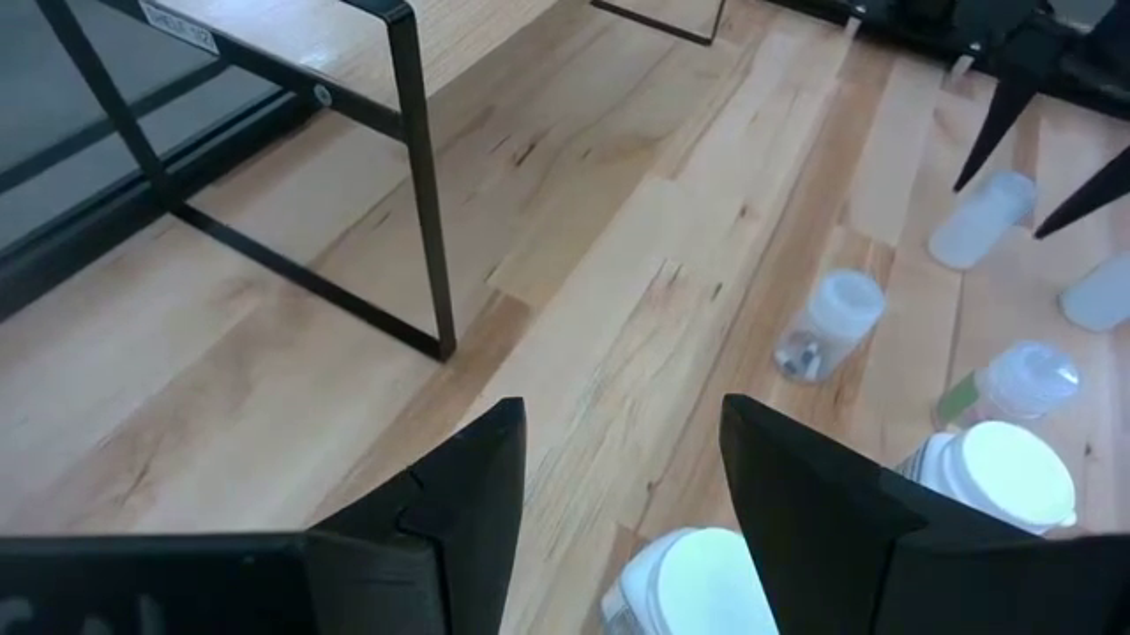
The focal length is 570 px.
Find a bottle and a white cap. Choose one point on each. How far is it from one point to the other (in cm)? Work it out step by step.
Bottle: pixel (844, 306), depth ≈ 27.5 cm
White cap: pixel (1007, 473), depth ≈ 20.3 cm
Gap in the image plane ≈ 6.7 cm
Depth gap = 27.5 - 20.3 = 7.2 cm
Straight-line distance = √(gap in the image plane² + depth gap²) = √(6.7² + 7.2²) = 9.8 cm
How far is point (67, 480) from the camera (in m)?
0.251
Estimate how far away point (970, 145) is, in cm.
47.4
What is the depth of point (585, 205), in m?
0.385
